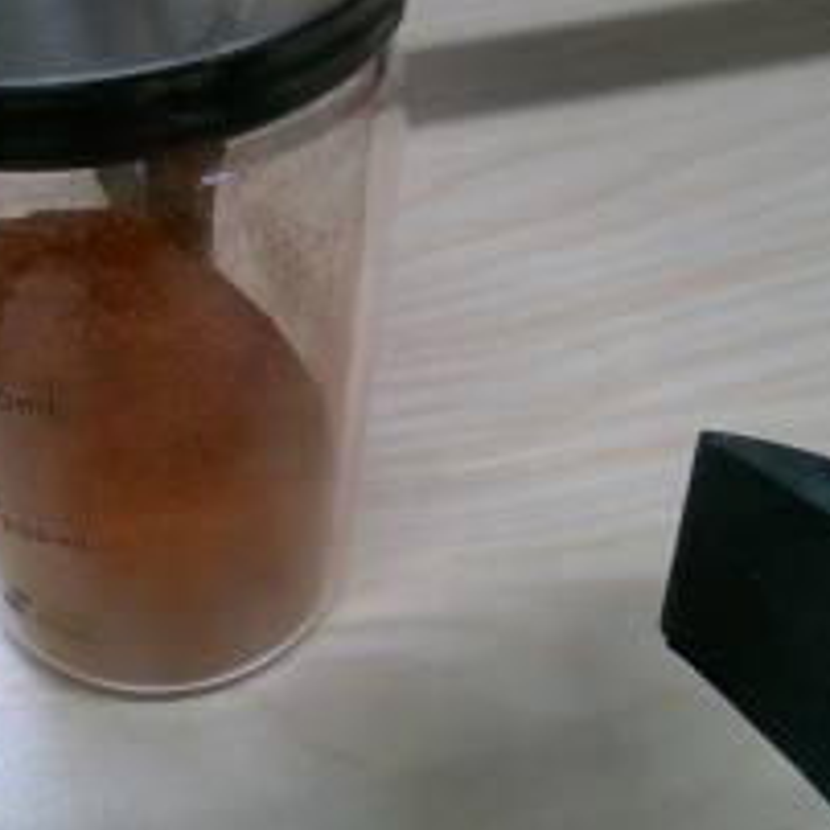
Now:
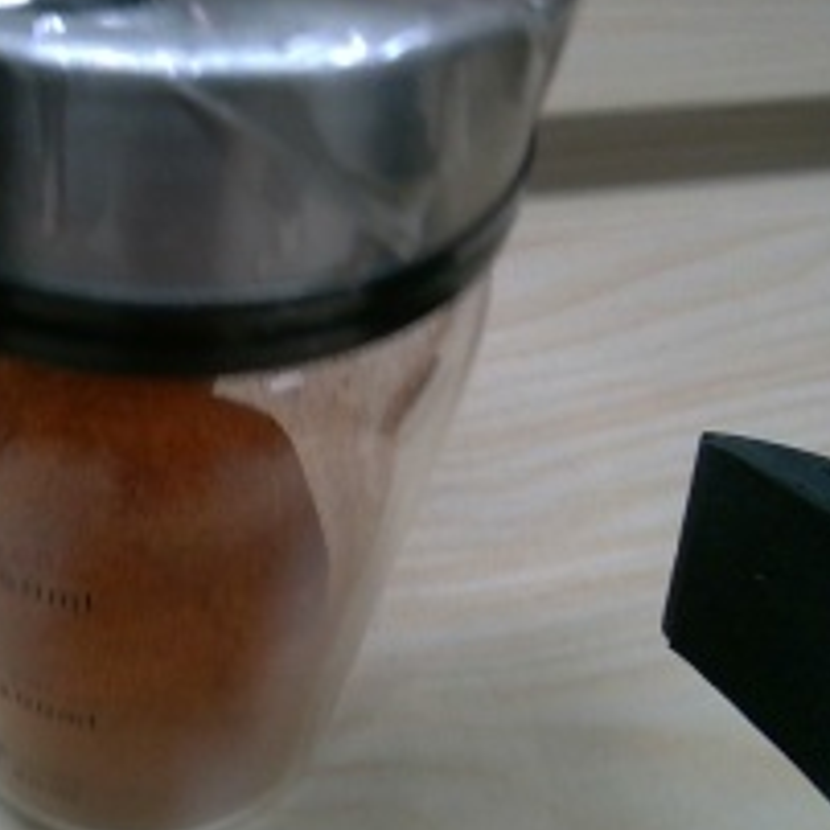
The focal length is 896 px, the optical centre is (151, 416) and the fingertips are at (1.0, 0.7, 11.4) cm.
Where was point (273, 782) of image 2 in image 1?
[286, 632]
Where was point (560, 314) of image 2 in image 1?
[591, 208]
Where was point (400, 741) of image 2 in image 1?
[416, 602]
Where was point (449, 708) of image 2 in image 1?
[465, 571]
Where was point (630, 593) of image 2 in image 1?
[654, 459]
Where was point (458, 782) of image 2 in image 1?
[471, 635]
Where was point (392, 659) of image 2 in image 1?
[407, 528]
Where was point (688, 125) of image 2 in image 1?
[735, 15]
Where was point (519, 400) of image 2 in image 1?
[544, 291]
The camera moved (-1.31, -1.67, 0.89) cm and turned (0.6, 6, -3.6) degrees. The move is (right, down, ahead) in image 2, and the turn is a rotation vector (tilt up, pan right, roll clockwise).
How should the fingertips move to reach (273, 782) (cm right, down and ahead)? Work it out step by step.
In image 1: (286, 632)
Lens distortion: small
Without the rotation = (286, 632) rotated by (-0.6, -6, 3.6) degrees = (178, 645)
Disparity in y = 645 - 782 = -137 px
Pixels from centre = 645 - 416 = 229 px
Depth = (focal length · move down - pixels from centre · move ahead) / disparity = (896 · (-1.67) - 229 · 0.89) / (-137) = (-1496.32 - 203.81) / (-137) = -1700.13 / (-137) = 12.4 cm
Right of the camera = (x - centre x) · depth / focal length = (273 - 151) · 12.4 / 896 = 1.7 cm
Down from the camera = (y - centre y) · depth / focal length = (782 - 416) · 12.4 / 896 = 5.1 cm
From the fingertips = (right, down, depth) - fingertips = (1.7, 5.1, 12.4) - (1.0, 0.7, 11.4) = (0.7, 4.4, 1.0) cm
Would the fingertips close on that exact spot? no
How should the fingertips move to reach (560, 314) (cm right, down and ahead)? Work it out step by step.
In image 1: (591, 208)
Lens distortion: small
Without the rotation = (591, 208) rotated by (-0.6, -6, 3.6) degrees = (490, 251)
Disparity in x = 490 - 560 = -70 px
Pixels from centre = 490 - 151 = 339 px
Depth = (focal length · move right - pixels from centre · move ahead) / disparity = (896 · (-1.31) - 339 · 0.89) / (-70) = (-1173.76 - 301.71) / (-70) = -1475.47 / (-70) = 21.1 cm
Right of the camera = (x - centre x) · depth / focal length = (560 - 151) · 21.1 / 896 = 9.6 cm
Down from the camera = (y - centre y) · depth / focal length = (314 - 416) · 21.1 / 896 = -2.4 cm
From the fingertips = (right, down, depth) - fingertips = (9.6, -2.4, 21.1) - (1.0, 0.7, 11.4) = (8.6, -3.1, 9.7) cm
Would the fingertips close on that exact spot? no
